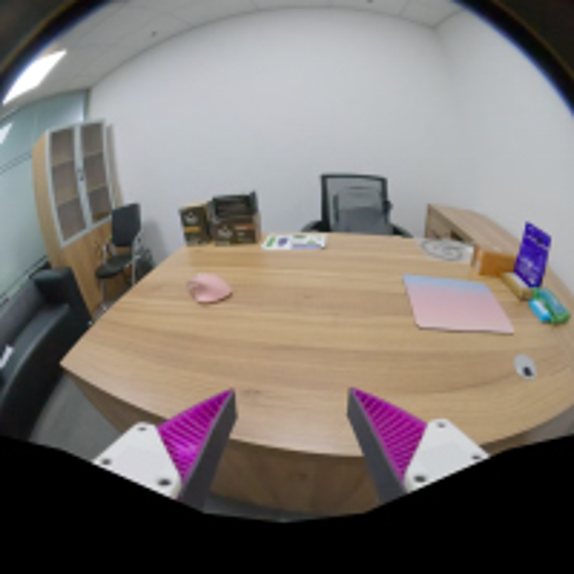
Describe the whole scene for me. It's a small office with white walls, a big wood-grain desk and a black mesh-back chair behind it. There's a cabinet, another chair and a dark sofa on the left, with boxes and other small items around the desk. Two gripper fingers with magenta ribbed pads reach in from the bottom.
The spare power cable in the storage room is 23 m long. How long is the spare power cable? The spare power cable is 23 m long.
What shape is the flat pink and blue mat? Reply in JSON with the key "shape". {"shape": "rectangle"}
how far away is the large wooden table @ <308, 334> from the spot at <242, 348>
(Unit: cm) 11.5
Distance of the large wooden table @ <308, 334> from the lens, in cm? 42.5
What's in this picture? An office seen in fisheye view, with a gripper in front of a wooden desk that has a few items on it.
